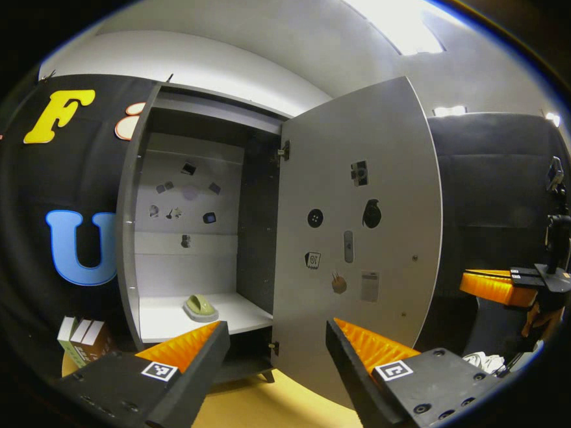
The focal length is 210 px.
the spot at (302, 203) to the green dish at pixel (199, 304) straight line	41.1 cm
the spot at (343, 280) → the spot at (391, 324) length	12.6 cm
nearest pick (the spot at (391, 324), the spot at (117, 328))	the spot at (391, 324)
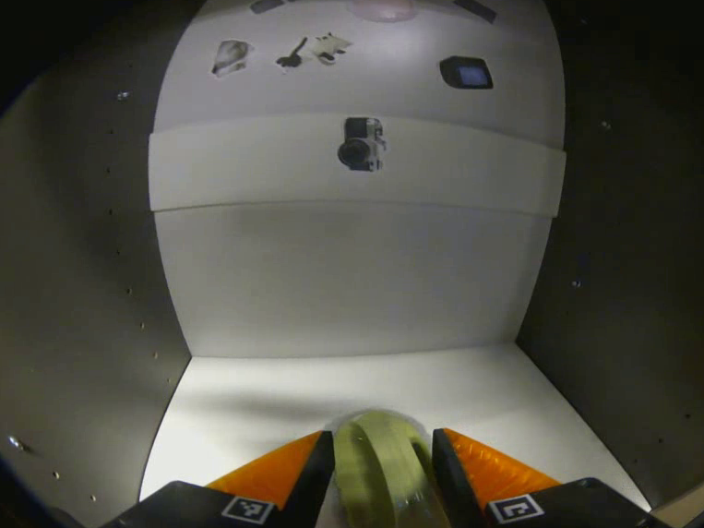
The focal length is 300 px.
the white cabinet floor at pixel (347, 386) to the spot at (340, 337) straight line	5.4 cm
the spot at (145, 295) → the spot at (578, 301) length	36.2 cm
